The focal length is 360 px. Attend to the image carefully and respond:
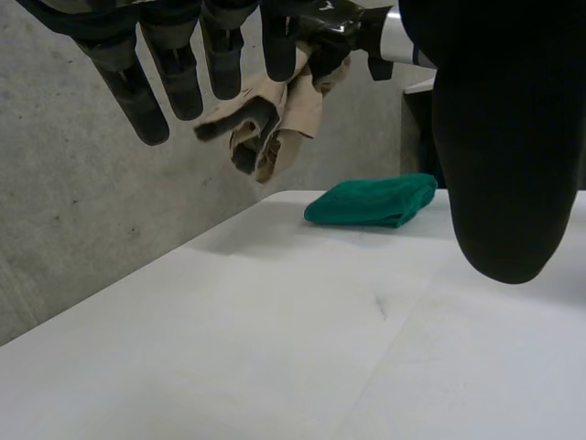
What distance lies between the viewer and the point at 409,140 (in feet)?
5.873

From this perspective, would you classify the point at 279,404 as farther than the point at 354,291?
No

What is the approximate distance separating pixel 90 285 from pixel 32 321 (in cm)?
10.0

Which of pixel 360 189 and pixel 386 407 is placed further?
pixel 360 189

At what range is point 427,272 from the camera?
0.478 metres

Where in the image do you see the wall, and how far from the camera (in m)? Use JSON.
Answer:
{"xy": [82, 201], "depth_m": 0.635}

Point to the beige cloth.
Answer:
(275, 119)

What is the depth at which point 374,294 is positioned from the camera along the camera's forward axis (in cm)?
46.0

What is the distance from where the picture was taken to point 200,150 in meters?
0.823

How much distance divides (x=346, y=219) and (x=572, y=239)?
33.3 cm

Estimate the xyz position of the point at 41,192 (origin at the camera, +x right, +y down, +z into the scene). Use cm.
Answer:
(-41.4, -4.9, 58.5)

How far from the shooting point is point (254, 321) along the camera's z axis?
1.517 ft

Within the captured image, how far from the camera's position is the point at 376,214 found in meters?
0.625

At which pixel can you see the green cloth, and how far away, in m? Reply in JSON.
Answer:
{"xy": [376, 199], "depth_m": 0.639}

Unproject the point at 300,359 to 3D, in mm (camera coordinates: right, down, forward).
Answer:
(7, 145, 380)

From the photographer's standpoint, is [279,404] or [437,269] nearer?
[279,404]

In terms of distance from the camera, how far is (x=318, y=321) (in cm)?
43.5

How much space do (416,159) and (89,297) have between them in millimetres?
1657

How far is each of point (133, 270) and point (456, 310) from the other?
59.2 cm

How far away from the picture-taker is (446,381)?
0.315 m
